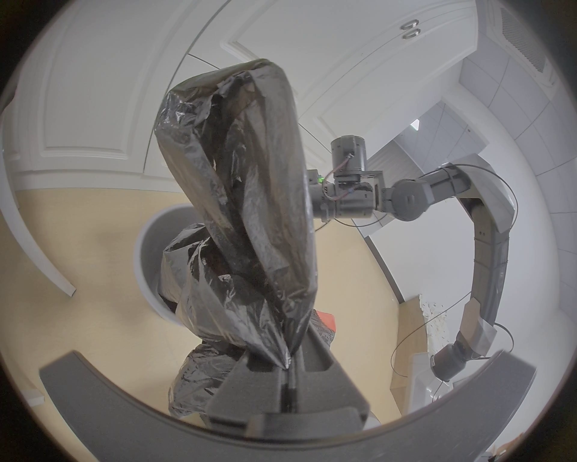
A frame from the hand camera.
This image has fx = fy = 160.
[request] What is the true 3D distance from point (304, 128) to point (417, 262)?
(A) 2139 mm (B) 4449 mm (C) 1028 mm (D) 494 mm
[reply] A
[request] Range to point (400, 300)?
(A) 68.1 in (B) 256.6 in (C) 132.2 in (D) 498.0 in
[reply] A
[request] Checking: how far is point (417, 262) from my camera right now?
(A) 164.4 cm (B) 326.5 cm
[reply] A
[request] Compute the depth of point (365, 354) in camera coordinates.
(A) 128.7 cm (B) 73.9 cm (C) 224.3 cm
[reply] B
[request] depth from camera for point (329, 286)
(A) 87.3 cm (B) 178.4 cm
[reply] A
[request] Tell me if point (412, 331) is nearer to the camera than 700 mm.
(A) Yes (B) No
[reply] B
